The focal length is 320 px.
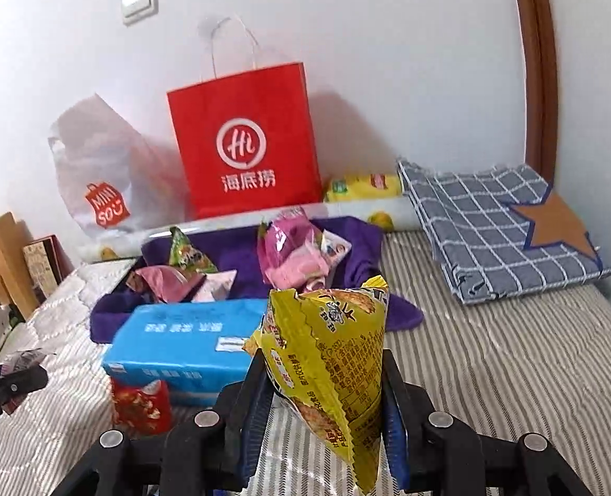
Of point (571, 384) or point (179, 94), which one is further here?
point (179, 94)

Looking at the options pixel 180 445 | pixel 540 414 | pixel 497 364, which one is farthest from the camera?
pixel 497 364

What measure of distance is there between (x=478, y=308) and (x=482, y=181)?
10.80 inches

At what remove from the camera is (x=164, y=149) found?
631mm

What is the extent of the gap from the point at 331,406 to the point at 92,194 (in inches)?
24.31

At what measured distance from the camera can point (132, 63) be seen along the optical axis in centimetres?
54.3

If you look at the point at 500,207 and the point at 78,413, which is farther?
the point at 500,207

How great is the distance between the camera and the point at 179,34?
1.693ft

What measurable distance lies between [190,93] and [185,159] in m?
0.12

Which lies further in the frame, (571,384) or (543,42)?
(543,42)

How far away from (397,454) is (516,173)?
559 mm

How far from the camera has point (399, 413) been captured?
75mm

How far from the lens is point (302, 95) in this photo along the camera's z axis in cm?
44.3

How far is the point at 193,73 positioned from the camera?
1.822 ft

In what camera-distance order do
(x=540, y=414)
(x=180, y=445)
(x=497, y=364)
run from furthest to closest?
1. (x=497, y=364)
2. (x=540, y=414)
3. (x=180, y=445)

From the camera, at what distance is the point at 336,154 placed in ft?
2.02

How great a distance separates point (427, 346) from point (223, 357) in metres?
0.18

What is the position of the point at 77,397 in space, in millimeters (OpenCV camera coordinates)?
(-252, 154, 259)

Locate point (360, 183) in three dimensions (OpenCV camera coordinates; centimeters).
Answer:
(9.6, -11.5, 56.0)

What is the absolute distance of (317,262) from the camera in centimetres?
35.6

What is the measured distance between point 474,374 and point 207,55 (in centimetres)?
67.1

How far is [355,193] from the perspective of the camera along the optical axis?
53.2 centimetres

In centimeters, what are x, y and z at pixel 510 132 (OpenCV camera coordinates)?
(42.1, -25.2, 54.8)
